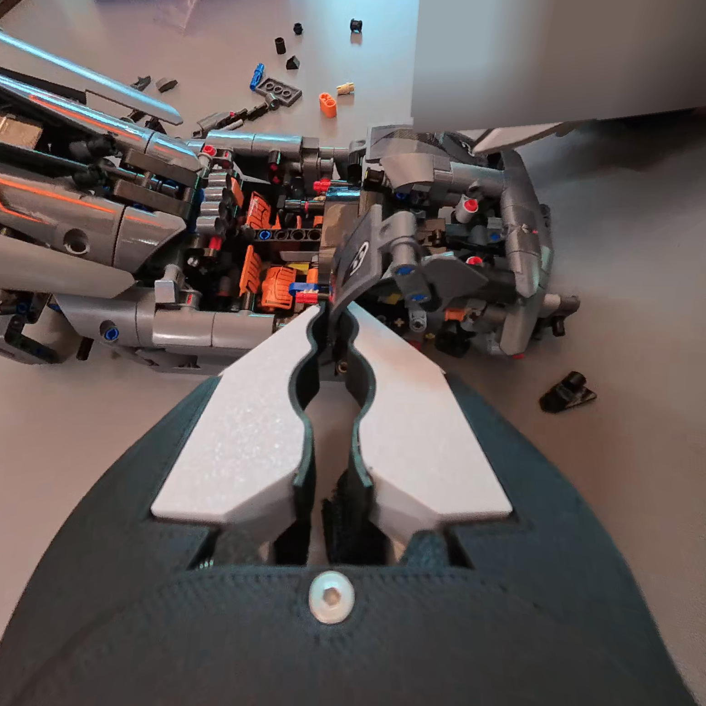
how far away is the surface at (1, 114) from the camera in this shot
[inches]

~4.8 inches.

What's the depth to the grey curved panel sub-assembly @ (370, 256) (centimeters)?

~10.6 centimeters.

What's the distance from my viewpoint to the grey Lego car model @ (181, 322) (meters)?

~0.141 meters.

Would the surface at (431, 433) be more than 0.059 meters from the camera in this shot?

Yes.

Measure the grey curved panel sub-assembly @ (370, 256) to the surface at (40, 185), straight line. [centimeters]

~11.7 centimeters.

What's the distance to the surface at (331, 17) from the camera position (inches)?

~11.3 inches.

